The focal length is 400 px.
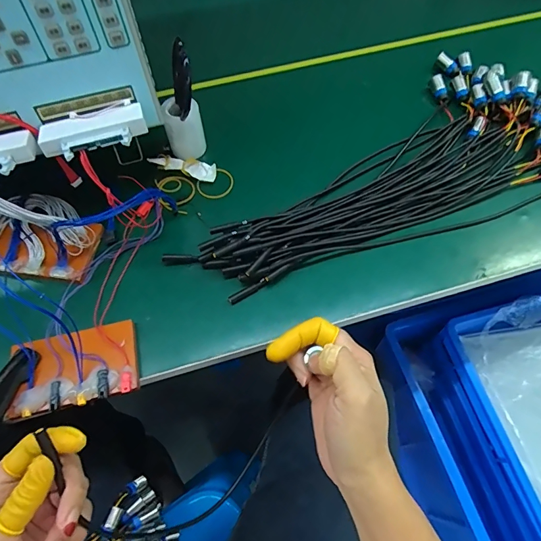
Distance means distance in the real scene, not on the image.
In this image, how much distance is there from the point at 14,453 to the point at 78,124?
29.2 centimetres

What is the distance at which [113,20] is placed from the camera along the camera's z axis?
1.137 ft

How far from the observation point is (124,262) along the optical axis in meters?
0.448

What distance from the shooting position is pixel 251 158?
1.718ft

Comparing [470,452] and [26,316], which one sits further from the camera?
[470,452]

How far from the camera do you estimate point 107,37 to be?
0.357m

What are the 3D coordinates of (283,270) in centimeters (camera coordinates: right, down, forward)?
(1.4, 0.0, 43.1)

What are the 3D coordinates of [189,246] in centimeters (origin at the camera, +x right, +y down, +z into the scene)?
(-9.8, -2.9, 48.1)

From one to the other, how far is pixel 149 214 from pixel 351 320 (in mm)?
266

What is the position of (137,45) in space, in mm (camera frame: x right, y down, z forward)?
(-125, -213, 376)

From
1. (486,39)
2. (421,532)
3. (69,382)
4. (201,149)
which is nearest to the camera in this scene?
(421,532)

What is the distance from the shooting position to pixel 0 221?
0.448m

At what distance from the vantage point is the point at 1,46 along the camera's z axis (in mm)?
339

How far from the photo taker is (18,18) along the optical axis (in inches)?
12.96

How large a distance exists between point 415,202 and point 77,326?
40.2 centimetres

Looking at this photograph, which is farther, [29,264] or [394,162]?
[394,162]

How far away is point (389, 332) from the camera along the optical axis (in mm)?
713

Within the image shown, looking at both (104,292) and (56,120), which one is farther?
(104,292)

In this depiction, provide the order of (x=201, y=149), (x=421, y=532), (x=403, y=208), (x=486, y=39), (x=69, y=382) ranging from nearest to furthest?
1. (x=421, y=532)
2. (x=69, y=382)
3. (x=403, y=208)
4. (x=201, y=149)
5. (x=486, y=39)

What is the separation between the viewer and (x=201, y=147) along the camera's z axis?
0.523 meters

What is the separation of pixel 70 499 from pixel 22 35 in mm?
371

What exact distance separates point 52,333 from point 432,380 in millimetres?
638
